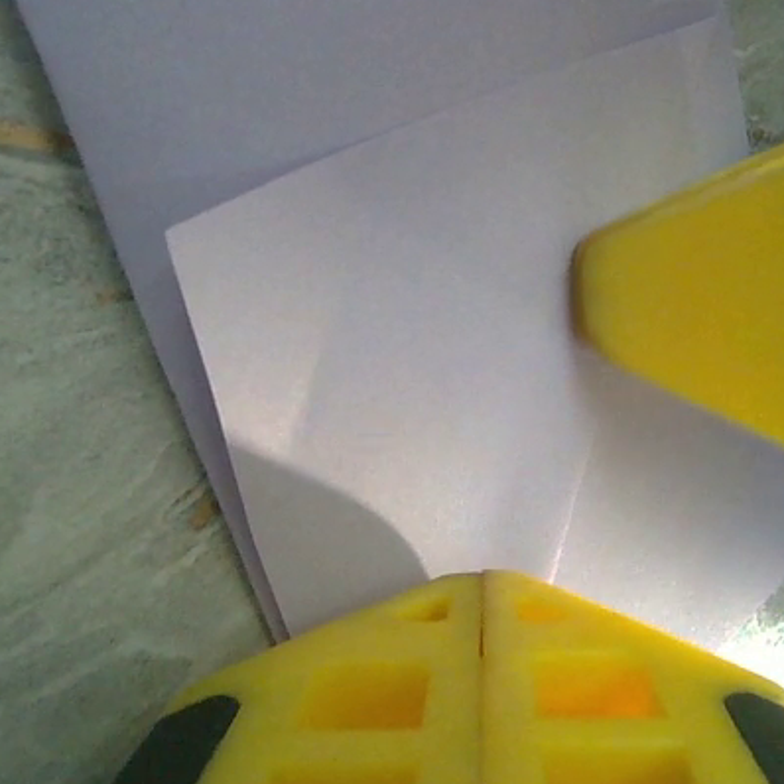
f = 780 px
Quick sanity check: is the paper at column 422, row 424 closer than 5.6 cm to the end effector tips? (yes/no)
yes
